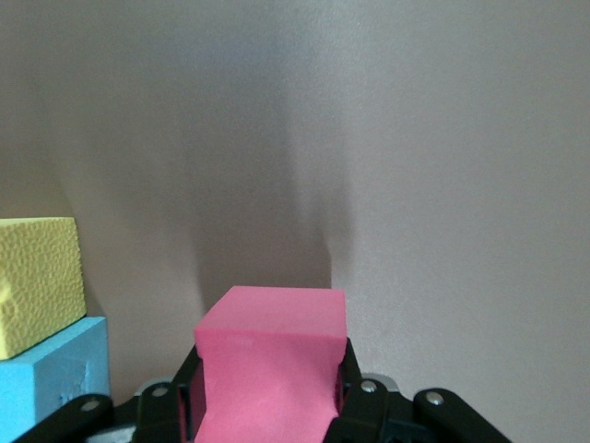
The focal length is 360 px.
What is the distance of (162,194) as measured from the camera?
0.678 feet

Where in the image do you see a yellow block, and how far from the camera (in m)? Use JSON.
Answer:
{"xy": [37, 281], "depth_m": 0.173}

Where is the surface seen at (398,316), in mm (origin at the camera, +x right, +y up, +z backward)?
(60, -55, -212)

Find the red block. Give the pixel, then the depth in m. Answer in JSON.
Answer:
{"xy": [272, 365], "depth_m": 0.136}

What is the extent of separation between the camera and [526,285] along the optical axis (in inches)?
8.28

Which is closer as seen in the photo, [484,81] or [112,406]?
[112,406]

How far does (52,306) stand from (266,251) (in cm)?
11.5

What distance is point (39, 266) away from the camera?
175 millimetres

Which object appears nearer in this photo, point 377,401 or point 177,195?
point 377,401

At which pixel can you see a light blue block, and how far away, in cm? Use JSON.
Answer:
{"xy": [51, 378], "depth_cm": 16.4}

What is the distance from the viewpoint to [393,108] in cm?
20.3

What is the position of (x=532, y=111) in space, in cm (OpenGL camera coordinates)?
(13.5, 6.4, -20.3)

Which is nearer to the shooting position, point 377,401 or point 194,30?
point 377,401

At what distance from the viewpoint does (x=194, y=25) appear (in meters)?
0.200

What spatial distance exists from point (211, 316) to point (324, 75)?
0.470 ft

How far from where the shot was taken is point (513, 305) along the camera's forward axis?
0.692ft

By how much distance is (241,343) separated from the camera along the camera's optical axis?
0.446ft

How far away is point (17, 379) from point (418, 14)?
269mm

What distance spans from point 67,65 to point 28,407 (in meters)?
0.177

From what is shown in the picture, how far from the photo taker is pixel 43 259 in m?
0.178
